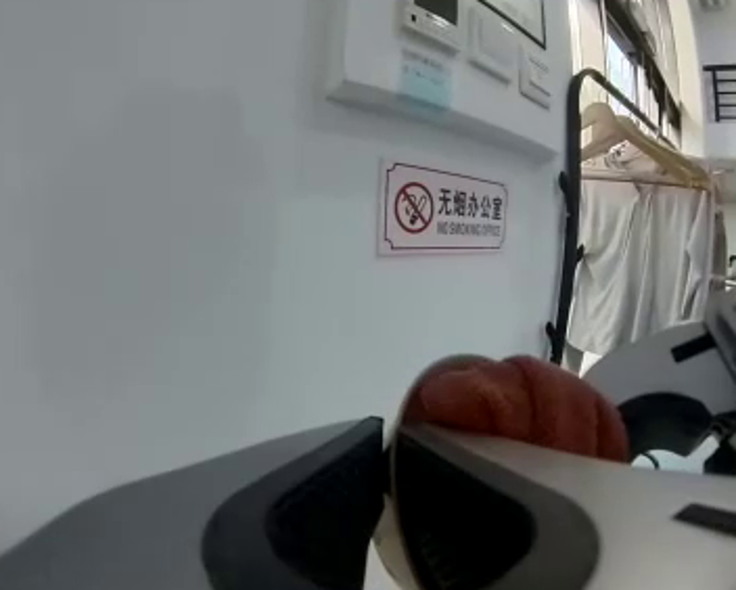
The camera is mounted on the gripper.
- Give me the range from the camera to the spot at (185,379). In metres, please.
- around 0.29 m
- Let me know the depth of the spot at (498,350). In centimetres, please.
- around 55 cm
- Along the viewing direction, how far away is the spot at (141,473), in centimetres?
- around 28 cm
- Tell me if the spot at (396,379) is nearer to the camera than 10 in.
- no
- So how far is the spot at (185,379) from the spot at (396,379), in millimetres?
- around 267 mm
